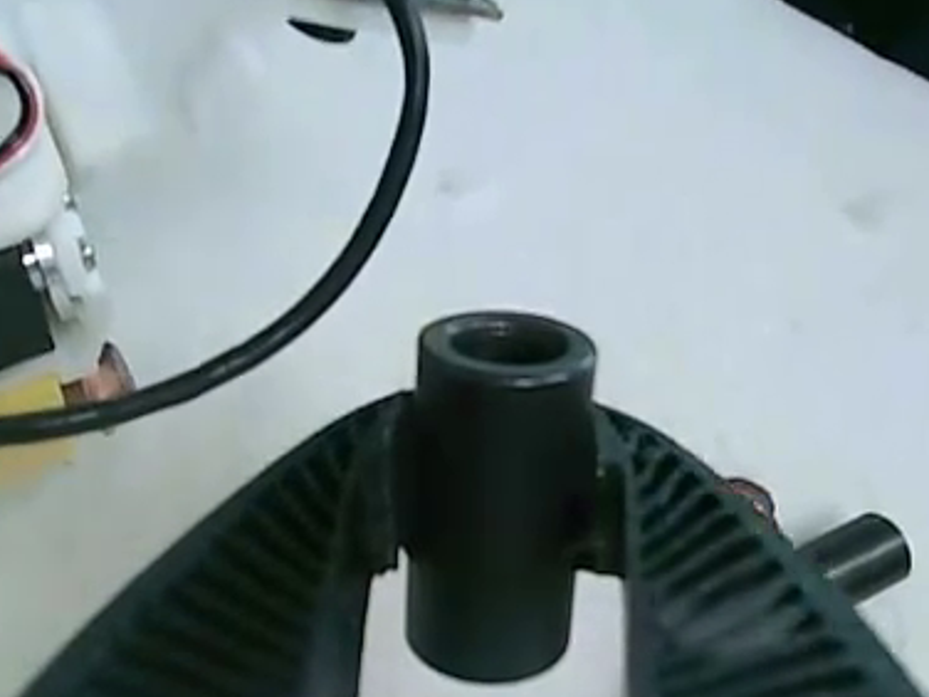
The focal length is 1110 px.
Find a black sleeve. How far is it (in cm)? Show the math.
Position in the image: (497, 493)
Opposite edges: (500, 312), (500, 683)
Span in the image = 683 - 312 = 371 px
Real span ≈ 4.2 cm
Depth = focal length · real span / span in the image = 1110 · 4.2 / 371 = 12.6 cm
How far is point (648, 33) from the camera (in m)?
0.47
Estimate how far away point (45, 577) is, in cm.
23.5
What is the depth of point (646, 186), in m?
0.39
